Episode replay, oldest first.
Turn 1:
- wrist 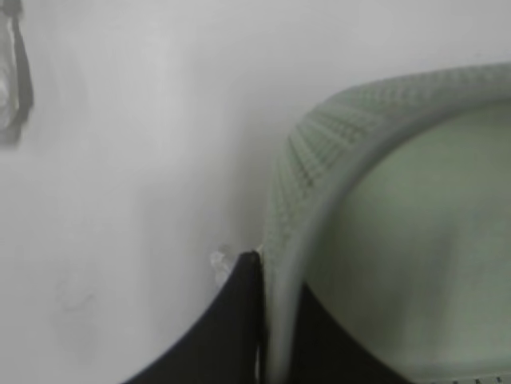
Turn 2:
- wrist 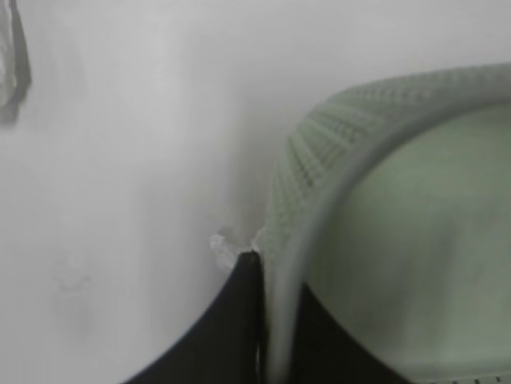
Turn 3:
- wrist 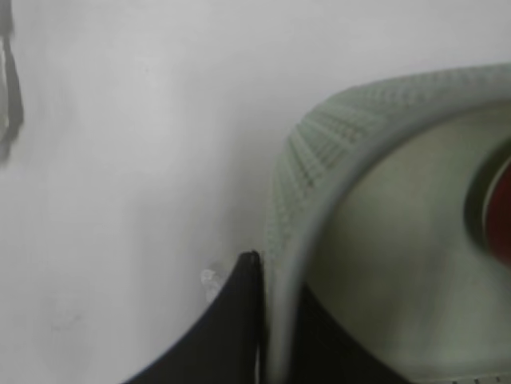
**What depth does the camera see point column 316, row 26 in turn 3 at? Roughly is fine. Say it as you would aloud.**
nineteen centimetres

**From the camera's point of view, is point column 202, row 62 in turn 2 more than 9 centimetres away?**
yes

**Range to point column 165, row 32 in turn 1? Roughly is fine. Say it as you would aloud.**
nineteen centimetres

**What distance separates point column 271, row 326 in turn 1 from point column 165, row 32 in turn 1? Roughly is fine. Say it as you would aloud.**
fifteen centimetres

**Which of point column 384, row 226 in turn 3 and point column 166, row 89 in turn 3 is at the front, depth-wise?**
point column 384, row 226 in turn 3

